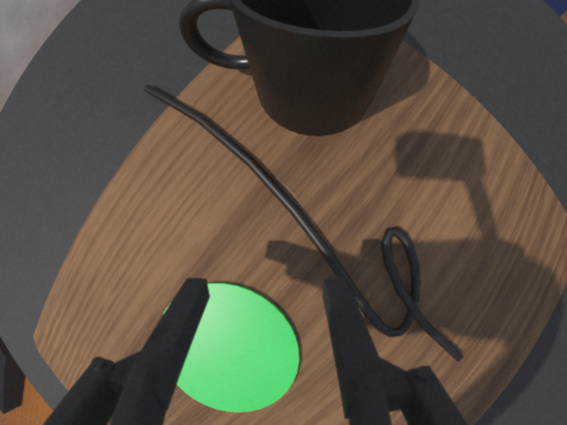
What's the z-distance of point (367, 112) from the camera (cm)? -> 16.4 cm
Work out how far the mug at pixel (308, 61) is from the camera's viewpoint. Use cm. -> 8.8 cm
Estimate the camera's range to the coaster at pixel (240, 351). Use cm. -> 15.1 cm
